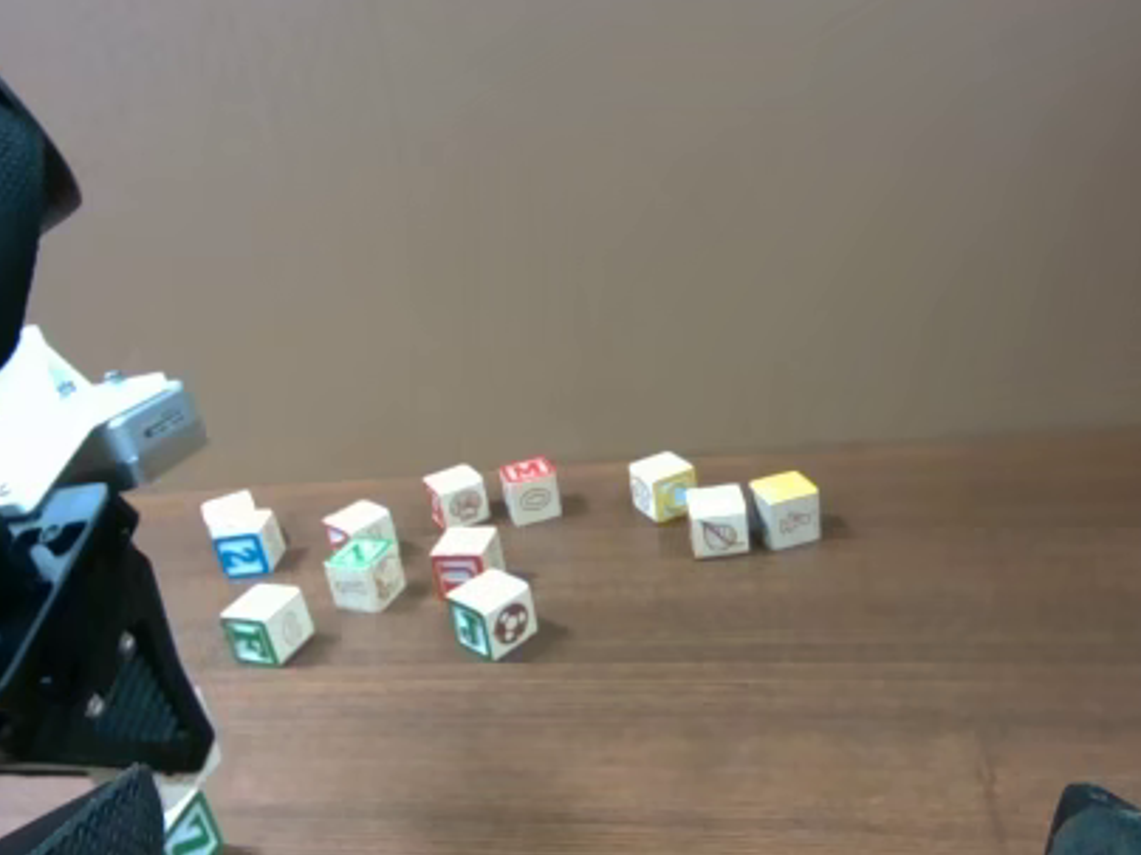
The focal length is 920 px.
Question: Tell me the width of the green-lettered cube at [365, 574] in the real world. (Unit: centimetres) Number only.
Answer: 4

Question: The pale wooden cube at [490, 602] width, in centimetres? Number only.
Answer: 4

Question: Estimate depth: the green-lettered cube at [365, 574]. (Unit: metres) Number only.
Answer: 0.49

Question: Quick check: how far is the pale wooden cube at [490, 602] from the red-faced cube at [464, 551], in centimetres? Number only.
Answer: 5

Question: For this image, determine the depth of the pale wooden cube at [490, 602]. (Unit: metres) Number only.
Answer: 0.44

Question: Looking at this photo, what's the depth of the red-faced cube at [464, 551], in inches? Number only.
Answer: 19

